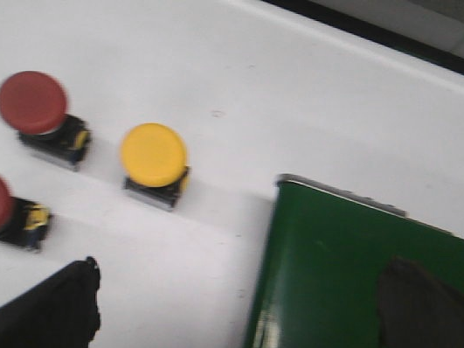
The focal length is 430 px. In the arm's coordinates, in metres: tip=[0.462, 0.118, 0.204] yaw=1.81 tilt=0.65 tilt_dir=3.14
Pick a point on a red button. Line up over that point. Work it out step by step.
Red button: at (31, 98)
Spot straight below the gripper: (183, 312)
Offset right in the picture ≈ -0.097 m
Offset up in the picture ≈ 0.114 m
Picture right, in the arm's axes = (cos(yaw), sin(yaw)) = (cos(1.81), sin(1.81)) = (-0.237, 0.972)
Picture up, in the arm's axes = (-sin(yaw), cos(yaw)) = (-0.972, -0.237)
Move = offset right × picture right + offset up × picture up = -0.097 × (-0.237, 0.972) + 0.114 × (-0.972, -0.237) = (-0.088, -0.121) m
Goal = tip + move = (0.462, 0.118) + (-0.088, -0.121) = (0.374, -0.003) m
Length of the move = √((-0.088)² + (-0.121)²) = 0.150 m
Already lined up (within 0.02 m)? 0.150 ≥ 0.02, so no
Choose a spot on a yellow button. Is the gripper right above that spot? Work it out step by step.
Yellow button: at (153, 150)
Spot straight below the gripper: (183, 312)
Offset right in the picture ≈ -0.028 m
Offset up in the picture ≈ 0.089 m
Picture right, in the arm's axes = (cos(yaw), sin(yaw)) = (cos(1.81), sin(1.81)) = (-0.237, 0.972)
Picture up, in the arm's axes = (-sin(yaw), cos(yaw)) = (-0.972, -0.237)
Move = offset right × picture right + offset up × picture up = -0.028 × (-0.237, 0.972) + 0.089 × (-0.972, -0.237) = (-0.080, -0.048) m
Goal = tip + move = (0.462, 0.118) + (-0.080, -0.048) = (0.382, 0.070) m
Length of the move = √((-0.080)² + (-0.048)²) = 0.093 m
Lined up (within 0.02 m)? 0.093 ≥ 0.02, so no
